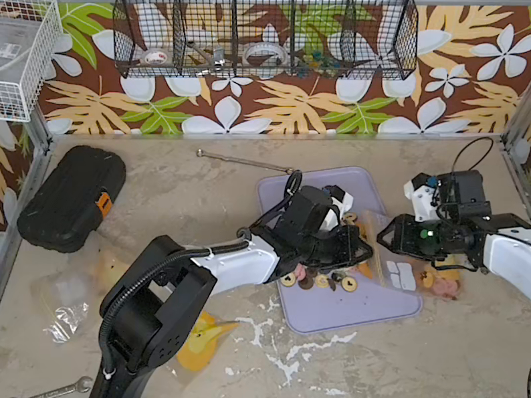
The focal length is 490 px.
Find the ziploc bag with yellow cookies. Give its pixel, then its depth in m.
(57, 294), 0.926 m
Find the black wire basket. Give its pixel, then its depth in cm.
(335, 24), 98.8 cm
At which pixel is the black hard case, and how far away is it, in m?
(77, 193), 1.038 m
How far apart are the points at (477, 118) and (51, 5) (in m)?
1.01
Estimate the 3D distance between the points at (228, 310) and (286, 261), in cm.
25.4
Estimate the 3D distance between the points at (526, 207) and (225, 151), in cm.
71.6
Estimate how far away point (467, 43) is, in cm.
106.1
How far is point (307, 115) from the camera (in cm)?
122.2
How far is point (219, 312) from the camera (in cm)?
93.8
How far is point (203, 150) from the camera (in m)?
1.20
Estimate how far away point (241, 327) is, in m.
0.92
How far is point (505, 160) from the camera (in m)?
1.20
